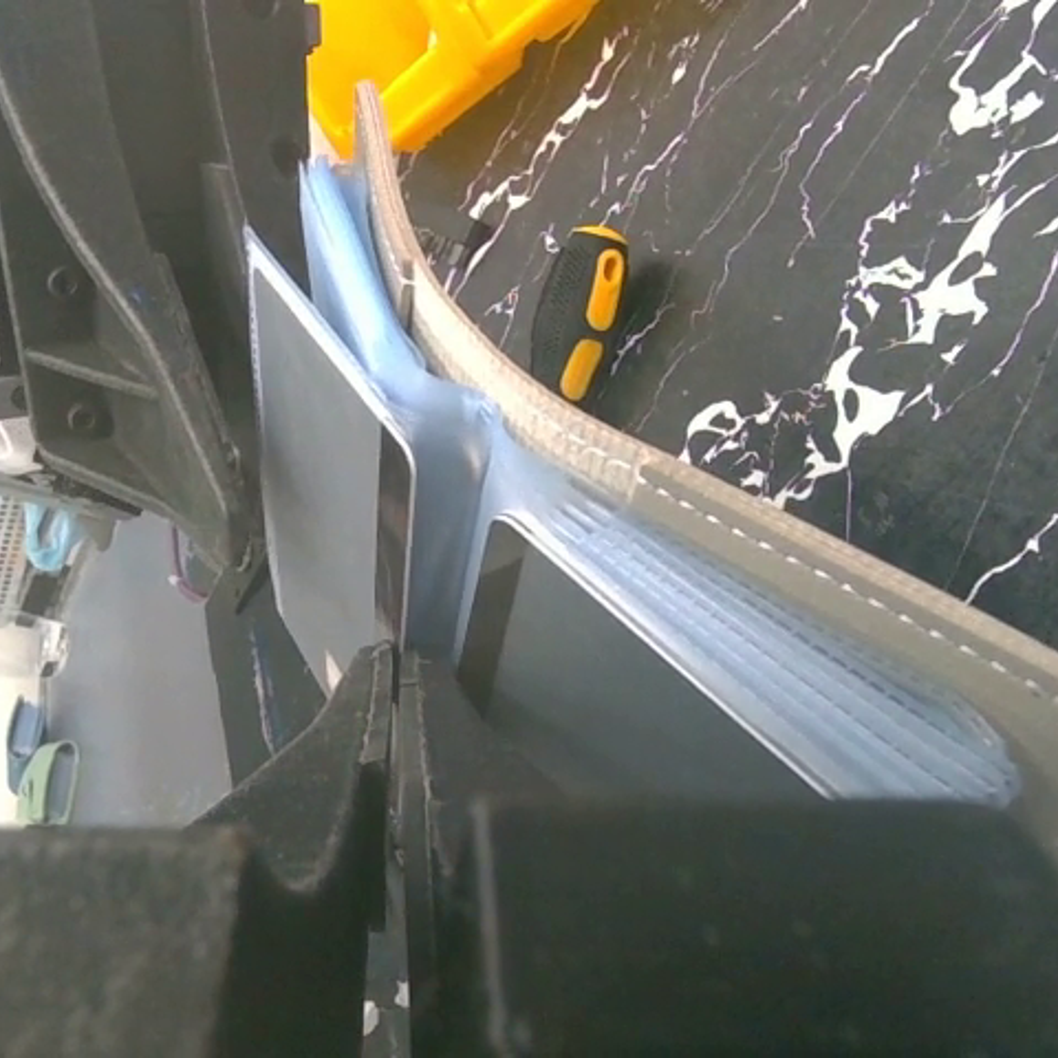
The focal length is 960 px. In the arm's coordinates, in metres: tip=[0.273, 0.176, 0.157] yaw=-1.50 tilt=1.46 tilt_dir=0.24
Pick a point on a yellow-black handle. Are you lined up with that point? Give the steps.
Yellow-black handle: at (583, 296)
Spot straight below the gripper: (919, 782)
Offset right in the image ≈ -0.061 m
Offset up in the image ≈ 0.182 m
Image right, in the arm's axes = (cos(yaw), sin(yaw)) = (cos(-1.50), sin(-1.50)) = (0.071, -0.997)
Image up, in the arm's axes = (-sin(yaw), cos(yaw)) = (0.997, 0.071)
Move = offset right × image right + offset up × image up = -0.061 × (0.071, -0.997) + 0.182 × (0.997, 0.071) = (0.177, 0.074) m
Goal = tip + move = (0.273, 0.176) + (0.177, 0.074) = (0.450, 0.250) m
Length of the move = √(0.177² + 0.074²) = 0.192 m
Lined up (within 0.02 m)? 0.192 ≥ 0.02, so no
